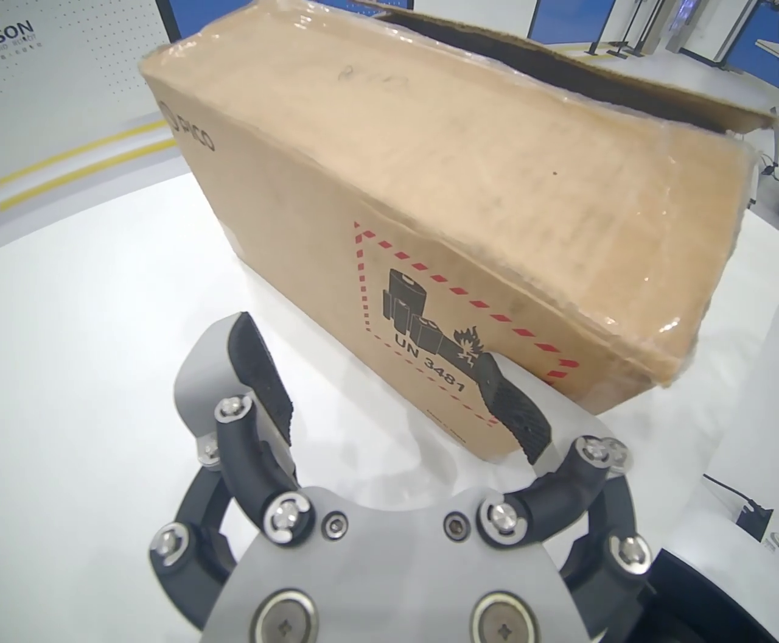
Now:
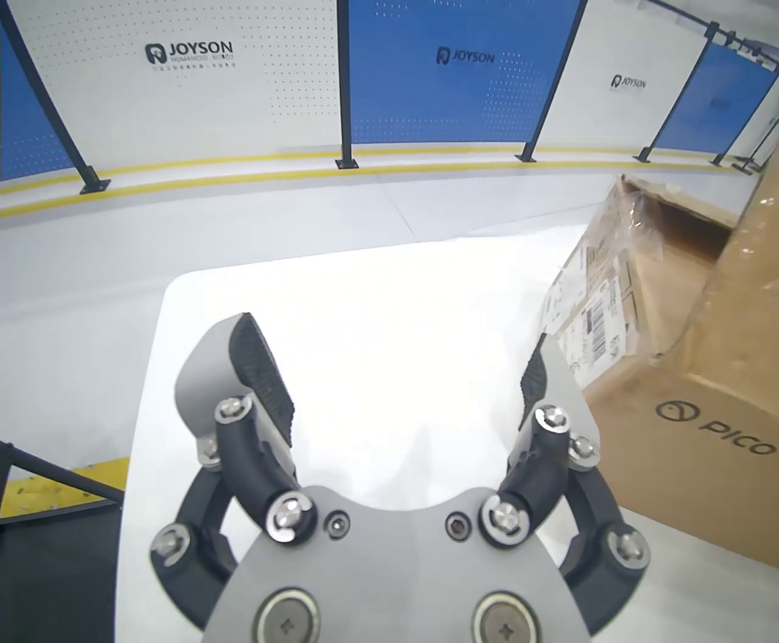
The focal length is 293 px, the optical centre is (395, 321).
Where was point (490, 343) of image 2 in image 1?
hidden
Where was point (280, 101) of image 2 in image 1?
[102, 67]
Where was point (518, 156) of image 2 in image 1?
hidden
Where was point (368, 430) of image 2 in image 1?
[145, 356]
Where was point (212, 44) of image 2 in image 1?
[8, 28]
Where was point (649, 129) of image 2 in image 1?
[519, 26]
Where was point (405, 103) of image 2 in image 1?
hidden
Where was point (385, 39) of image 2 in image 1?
out of view
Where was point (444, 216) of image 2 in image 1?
hidden
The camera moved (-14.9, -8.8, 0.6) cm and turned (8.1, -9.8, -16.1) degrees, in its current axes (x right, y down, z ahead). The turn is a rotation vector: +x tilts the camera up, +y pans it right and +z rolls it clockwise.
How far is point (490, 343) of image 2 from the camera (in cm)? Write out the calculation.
Match in image 1: hidden, so can't triangulate
Depth by eye ≈ 33.1 cm
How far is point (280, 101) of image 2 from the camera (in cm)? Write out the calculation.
Match in image 1: (102, 67)
Lens distortion: too large to triangulate
Depth by eye ≈ 158.8 cm
